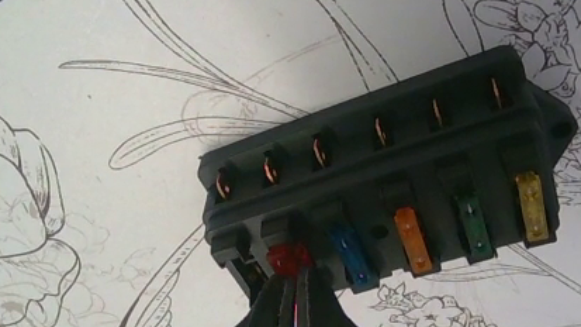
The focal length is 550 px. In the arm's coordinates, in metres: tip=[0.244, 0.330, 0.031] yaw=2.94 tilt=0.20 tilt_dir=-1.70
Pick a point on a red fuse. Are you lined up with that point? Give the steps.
Red fuse: pixel (289, 260)
Spot straight below the gripper: (285, 197)
Offset right in the image ≈ 0.003 m
Offset up in the image ≈ 0.007 m (measured in the arm's xy plane; from this camera angle, the point appears below the landing spot)
Image right, in the arm's axes = (cos(yaw), sin(yaw)) = (cos(2.94), sin(2.94)) = (-0.980, 0.200)
Image up, in the arm's axes = (-sin(yaw), cos(yaw)) = (-0.200, -0.980)
Move = offset right × image right + offset up × image up = 0.003 × (-0.980, 0.200) + 0.007 × (-0.200, -0.980) = (-0.004, -0.006) m
New position = tip + move = (0.244, 0.330) + (-0.004, -0.006) = (0.240, 0.324) m
Distance to move = √((-0.004)² + (-0.006)²) = 0.007 m
Lined up (within 0.02 m)? 0.007 < 0.02, so yes
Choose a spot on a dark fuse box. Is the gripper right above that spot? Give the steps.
Dark fuse box: pixel (414, 175)
Spot straight below the gripper: (285, 197)
Offset right in the image ≈ 0.034 m
Offset up in the image ≈ 0.028 m
Image right, in the arm's axes = (cos(yaw), sin(yaw)) = (cos(2.94), sin(2.94)) = (-0.980, 0.200)
Image up, in the arm's axes = (-sin(yaw), cos(yaw)) = (-0.200, -0.980)
Move = offset right × image right + offset up × image up = 0.034 × (-0.980, 0.200) + 0.028 × (-0.200, -0.980) = (-0.039, -0.021) m
New position = tip + move = (0.244, 0.330) + (-0.039, -0.021) = (0.205, 0.309) m
Distance to move = √((-0.039)² + (-0.021)²) = 0.044 m
Lined up (within 0.02 m)? 0.044 ≥ 0.02, so no
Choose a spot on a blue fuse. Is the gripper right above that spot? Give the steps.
Blue fuse: pixel (345, 238)
Spot straight below the gripper: (285, 197)
Offset right in the image ≈ 0.017 m
Offset up in the image ≈ 0.012 m (measured in the arm's xy plane; from this camera angle, the point appears below the landing spot)
Image right, in the arm's axes = (cos(yaw), sin(yaw)) = (cos(2.94), sin(2.94)) = (-0.980, 0.200)
Image up, in the arm's axes = (-sin(yaw), cos(yaw)) = (-0.200, -0.980)
Move = offset right × image right + offset up × image up = 0.017 × (-0.980, 0.200) + 0.012 × (-0.200, -0.980) = (-0.019, -0.008) m
New position = tip + move = (0.244, 0.330) + (-0.019, -0.008) = (0.225, 0.322) m
Distance to move = √((-0.019)² + (-0.008)²) = 0.021 m
Lined up (within 0.02 m)? 0.021 ≥ 0.02, so no
